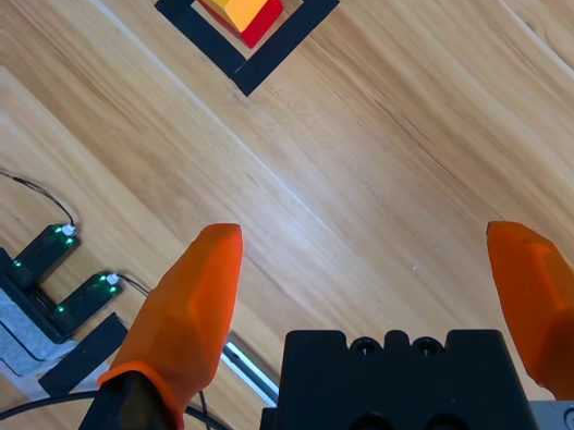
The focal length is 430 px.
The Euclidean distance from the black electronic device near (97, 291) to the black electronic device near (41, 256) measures 5.2 cm.
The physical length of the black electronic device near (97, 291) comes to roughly 5.7 cm.
